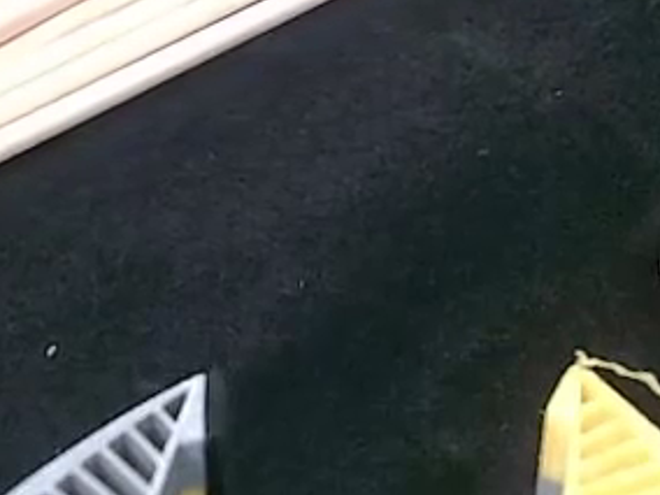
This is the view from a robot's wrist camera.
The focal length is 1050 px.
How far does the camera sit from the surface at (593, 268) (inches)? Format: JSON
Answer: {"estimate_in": 7.8}
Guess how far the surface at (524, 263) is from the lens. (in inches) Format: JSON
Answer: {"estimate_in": 7.8}
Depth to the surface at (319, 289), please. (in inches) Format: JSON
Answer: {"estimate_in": 7.5}
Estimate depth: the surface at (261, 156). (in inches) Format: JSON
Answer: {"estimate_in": 7.9}
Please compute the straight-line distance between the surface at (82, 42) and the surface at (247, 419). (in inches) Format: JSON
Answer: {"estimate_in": 3.1}
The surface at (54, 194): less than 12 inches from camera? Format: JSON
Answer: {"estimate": true}
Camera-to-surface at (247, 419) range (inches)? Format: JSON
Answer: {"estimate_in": 7.2}
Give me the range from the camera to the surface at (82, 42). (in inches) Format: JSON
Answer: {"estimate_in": 7.9}
